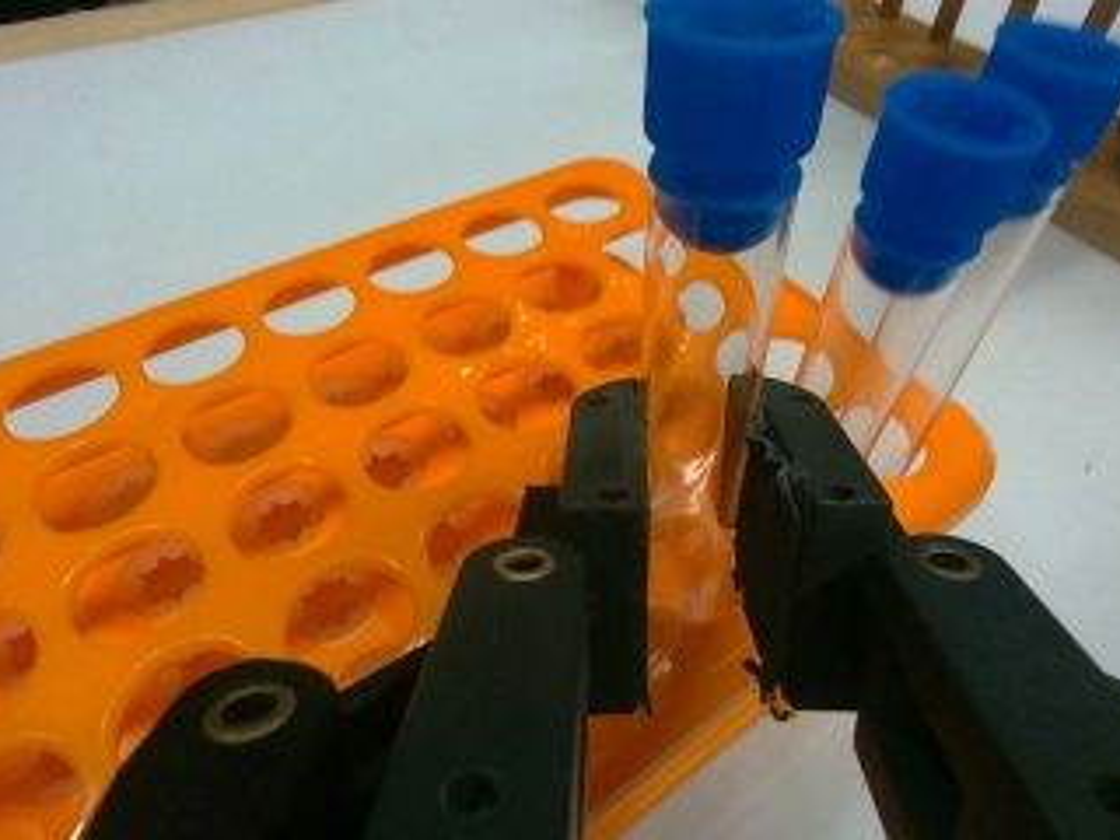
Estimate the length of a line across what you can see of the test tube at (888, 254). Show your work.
True span ≈ 3.7 cm
Edges: (812, 388), (987, 81)
Apparent span = √((987 − 812)² + (388 − 81)²) = 353 px
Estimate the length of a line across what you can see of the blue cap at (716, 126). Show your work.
True span ≈ 1.2 cm
Edges: (645, 126), (817, 126)
Apparent span = 817 − 645 = 172 px
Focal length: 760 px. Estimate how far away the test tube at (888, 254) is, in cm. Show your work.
Distance from the camera = focal length × true span ÷ apparent span = 760 × 3.7 ÷ 353 = 8.0 cm
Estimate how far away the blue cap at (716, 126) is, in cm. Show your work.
Distance from the camera = focal length × true span ÷ apparent span = 760 × 1.2 ÷ 172 = 5.3 cm
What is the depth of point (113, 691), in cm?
10.0
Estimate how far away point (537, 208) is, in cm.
17.8
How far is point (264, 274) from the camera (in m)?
0.156
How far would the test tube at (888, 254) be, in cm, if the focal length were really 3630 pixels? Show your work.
Distance from the camera = focal length × true span ÷ apparent span = 3630 × 3.7 ÷ 353 = 38.0 cm
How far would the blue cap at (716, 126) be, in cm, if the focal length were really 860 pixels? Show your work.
Distance from the camera = focal length × true span ÷ apparent span = 860 × 1.2 ÷ 172 = 6.0 cm
